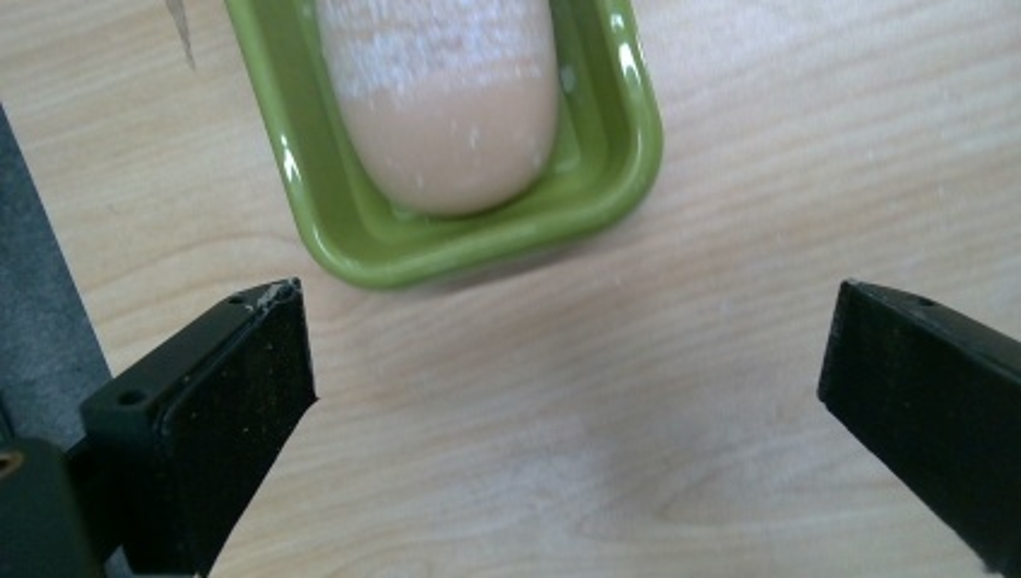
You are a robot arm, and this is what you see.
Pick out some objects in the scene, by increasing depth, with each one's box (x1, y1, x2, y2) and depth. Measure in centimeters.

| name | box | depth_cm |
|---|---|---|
| beige soap bar | [318, 0, 559, 214] | 12.3 |
| green rectangular dish | [226, 0, 662, 289] | 13.6 |

